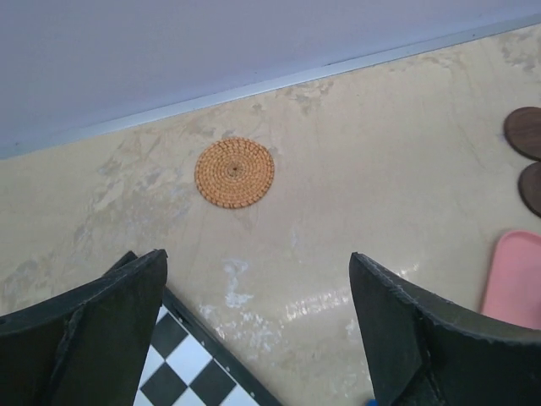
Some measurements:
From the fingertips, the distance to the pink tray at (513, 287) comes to 382 millimetres.
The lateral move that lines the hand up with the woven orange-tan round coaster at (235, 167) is 45 millimetres left.
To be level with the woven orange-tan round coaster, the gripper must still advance 258 millimetres.
